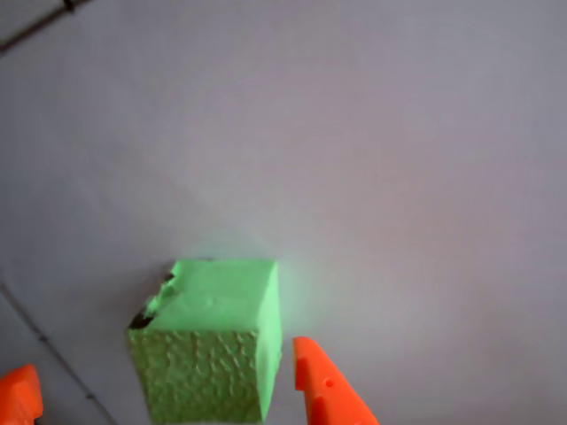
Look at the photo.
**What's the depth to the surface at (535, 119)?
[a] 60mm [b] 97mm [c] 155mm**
[a] 60mm

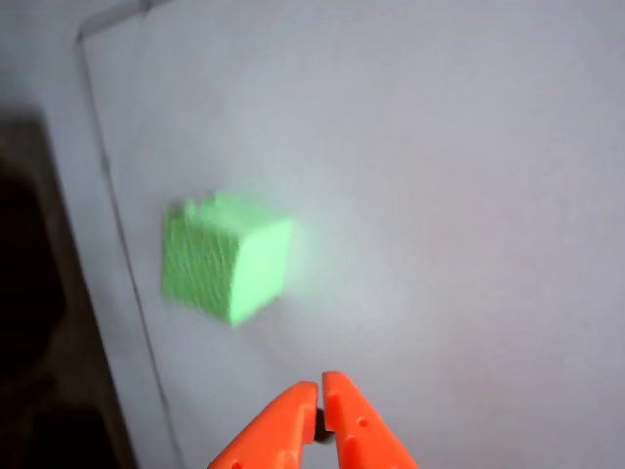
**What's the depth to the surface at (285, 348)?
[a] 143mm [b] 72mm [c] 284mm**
[a] 143mm

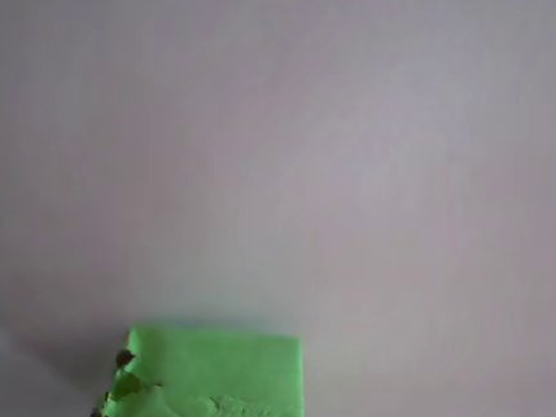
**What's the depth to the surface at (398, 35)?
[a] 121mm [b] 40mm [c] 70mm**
[c] 70mm

